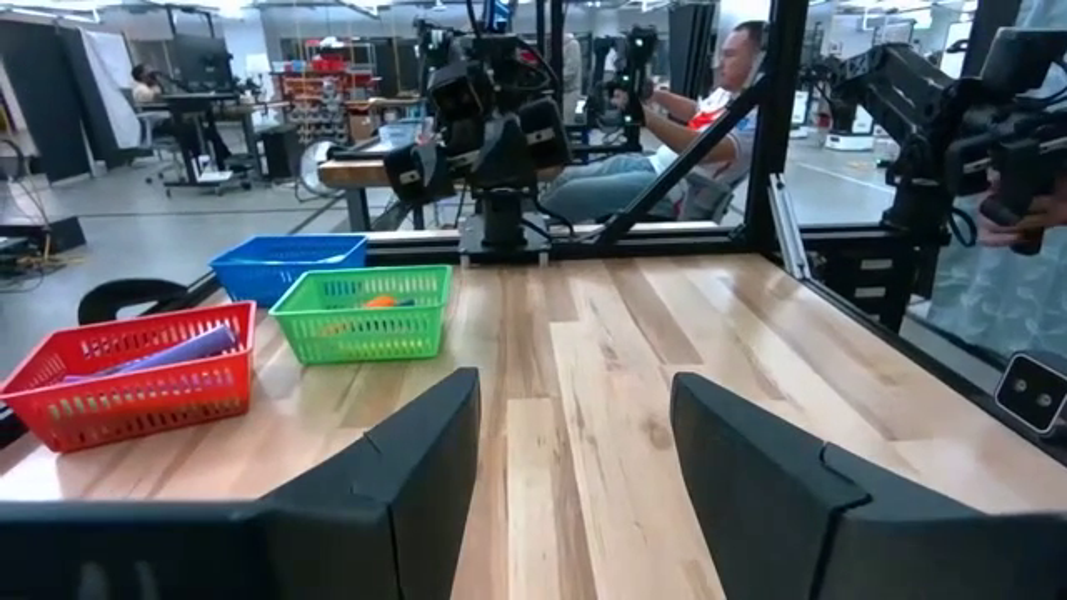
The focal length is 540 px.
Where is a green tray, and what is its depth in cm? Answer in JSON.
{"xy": [335, 332], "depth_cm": 47.2}
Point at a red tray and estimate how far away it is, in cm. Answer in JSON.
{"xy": [109, 409], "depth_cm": 37.5}
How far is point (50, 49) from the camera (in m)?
3.59
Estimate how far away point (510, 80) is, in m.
0.58
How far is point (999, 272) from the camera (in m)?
2.21
